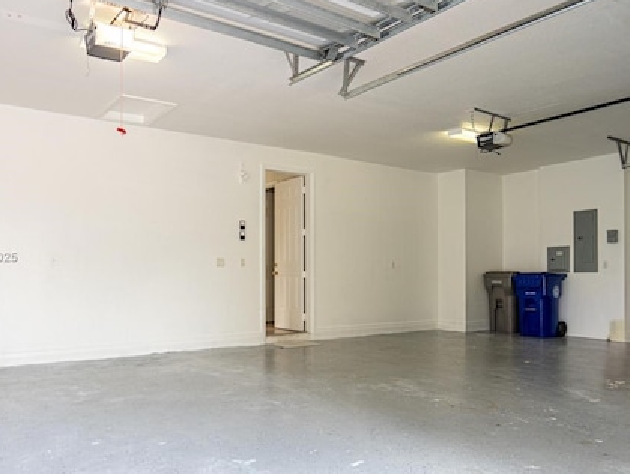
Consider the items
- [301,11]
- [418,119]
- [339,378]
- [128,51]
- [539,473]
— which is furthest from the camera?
[418,119]

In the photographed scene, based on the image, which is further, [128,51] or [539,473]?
[128,51]

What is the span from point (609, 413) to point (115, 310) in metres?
5.12

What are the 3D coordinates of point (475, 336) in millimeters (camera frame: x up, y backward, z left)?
(-1580, -8359, -2547)

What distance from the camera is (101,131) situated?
245 inches

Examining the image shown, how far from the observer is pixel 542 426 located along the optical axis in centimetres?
350

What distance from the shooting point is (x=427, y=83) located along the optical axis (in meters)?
4.95

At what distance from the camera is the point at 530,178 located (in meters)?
9.30

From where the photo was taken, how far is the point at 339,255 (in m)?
8.22

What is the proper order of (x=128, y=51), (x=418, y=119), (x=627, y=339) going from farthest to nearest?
(x=627, y=339) > (x=418, y=119) > (x=128, y=51)

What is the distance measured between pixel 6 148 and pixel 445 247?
6872mm

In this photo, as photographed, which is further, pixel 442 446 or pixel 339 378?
pixel 339 378

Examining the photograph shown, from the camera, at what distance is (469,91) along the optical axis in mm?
5196

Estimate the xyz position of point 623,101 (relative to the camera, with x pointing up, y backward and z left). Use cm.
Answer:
(139, -556, -317)

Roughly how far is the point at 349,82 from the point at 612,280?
18.8 ft

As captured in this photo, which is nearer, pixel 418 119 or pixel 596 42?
pixel 596 42

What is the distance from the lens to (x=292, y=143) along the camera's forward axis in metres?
7.36

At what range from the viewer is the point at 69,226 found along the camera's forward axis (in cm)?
597

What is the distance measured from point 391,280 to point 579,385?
14.2 feet

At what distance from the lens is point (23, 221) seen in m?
5.70

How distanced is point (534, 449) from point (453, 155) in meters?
5.72

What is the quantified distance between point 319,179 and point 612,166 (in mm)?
4363

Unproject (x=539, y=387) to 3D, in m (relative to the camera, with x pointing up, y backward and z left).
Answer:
(-1.34, -4.67, -1.99)
